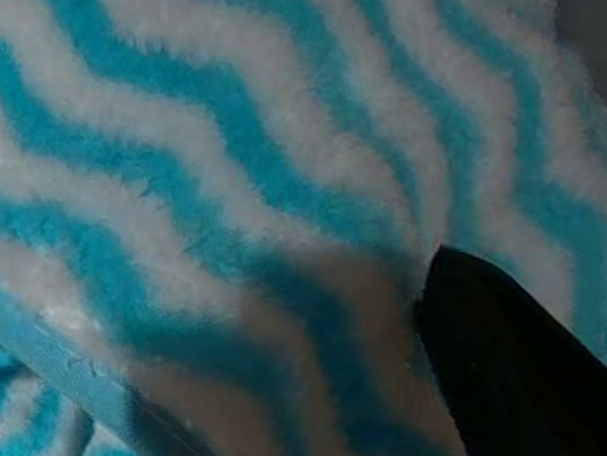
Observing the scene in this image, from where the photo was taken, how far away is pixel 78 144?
12.4cm

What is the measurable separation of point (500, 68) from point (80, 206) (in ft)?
0.25

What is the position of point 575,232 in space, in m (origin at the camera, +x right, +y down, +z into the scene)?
(0.047, 0.001, 0.160)

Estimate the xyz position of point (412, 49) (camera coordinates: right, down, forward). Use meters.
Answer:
(0.017, -0.029, 0.145)

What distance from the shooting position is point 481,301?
0.11 metres

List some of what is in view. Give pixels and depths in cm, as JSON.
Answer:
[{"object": "cloth", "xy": [191, 175], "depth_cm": 12.4}]

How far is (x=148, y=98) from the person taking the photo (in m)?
0.13

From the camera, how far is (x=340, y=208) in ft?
0.41

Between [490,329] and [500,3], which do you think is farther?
[500,3]

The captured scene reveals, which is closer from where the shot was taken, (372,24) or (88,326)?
(88,326)

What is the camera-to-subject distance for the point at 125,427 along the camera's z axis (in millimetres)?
105

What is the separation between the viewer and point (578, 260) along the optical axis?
6.28 inches

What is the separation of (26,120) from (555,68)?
93mm

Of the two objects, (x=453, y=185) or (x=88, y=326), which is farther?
(x=453, y=185)

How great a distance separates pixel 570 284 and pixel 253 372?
0.237ft

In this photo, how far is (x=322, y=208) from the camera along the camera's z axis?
12.5cm

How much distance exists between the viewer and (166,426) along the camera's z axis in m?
0.10
